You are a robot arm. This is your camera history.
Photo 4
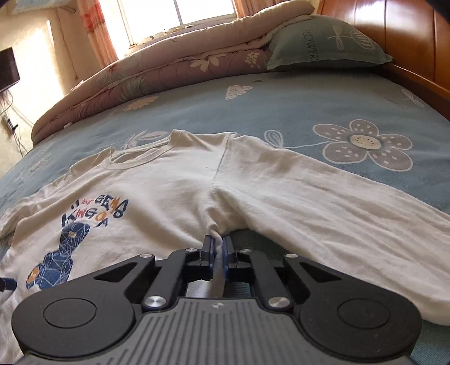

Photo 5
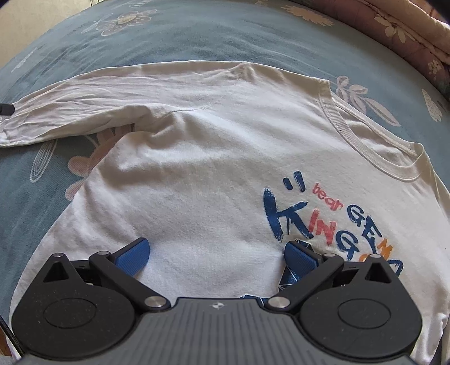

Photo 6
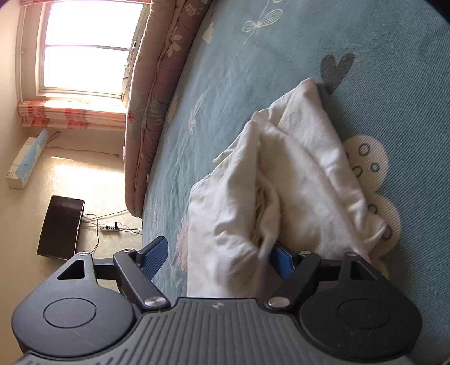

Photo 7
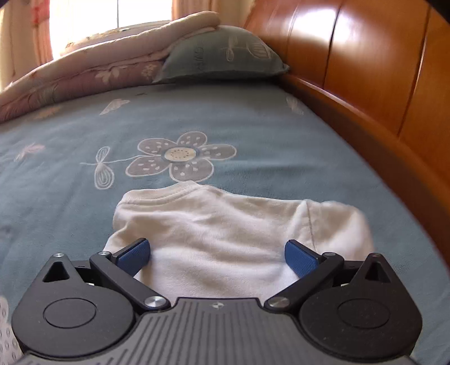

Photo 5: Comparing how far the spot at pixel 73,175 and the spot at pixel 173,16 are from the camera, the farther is the spot at pixel 173,16.
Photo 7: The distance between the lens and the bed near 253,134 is 34 cm.
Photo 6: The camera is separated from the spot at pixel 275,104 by 17 cm.
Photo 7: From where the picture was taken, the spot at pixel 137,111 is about 44 cm away.
